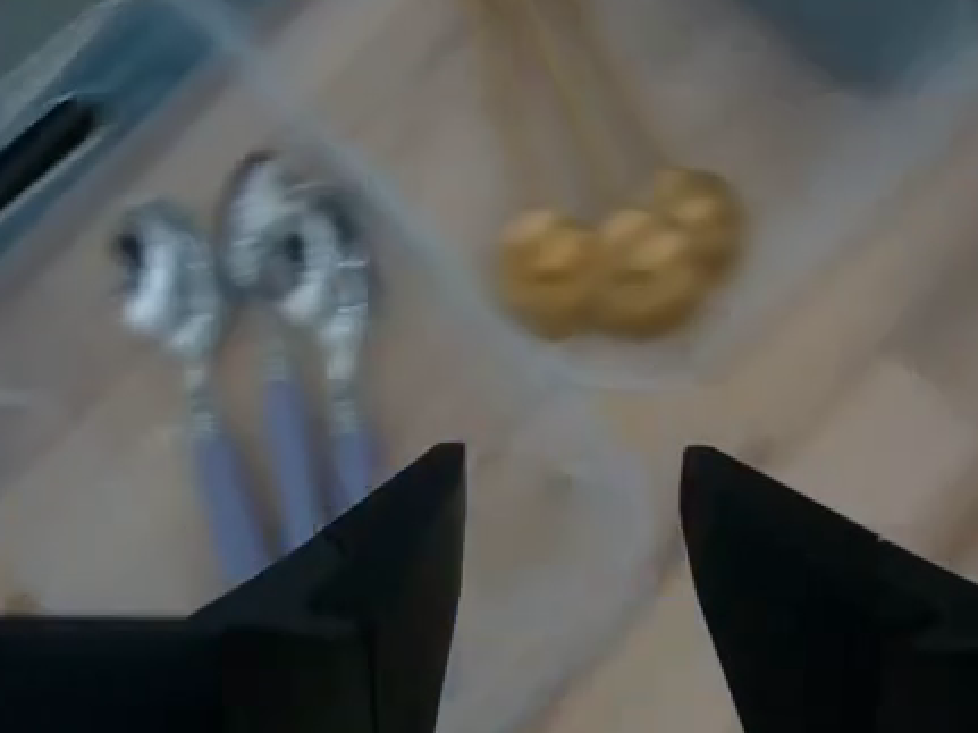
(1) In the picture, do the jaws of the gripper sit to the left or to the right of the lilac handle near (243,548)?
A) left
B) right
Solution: B
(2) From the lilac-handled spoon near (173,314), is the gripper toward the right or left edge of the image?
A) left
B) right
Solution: B
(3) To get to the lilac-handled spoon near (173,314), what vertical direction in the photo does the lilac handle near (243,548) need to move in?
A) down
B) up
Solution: B
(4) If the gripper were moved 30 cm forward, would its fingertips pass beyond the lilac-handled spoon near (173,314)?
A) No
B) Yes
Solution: B
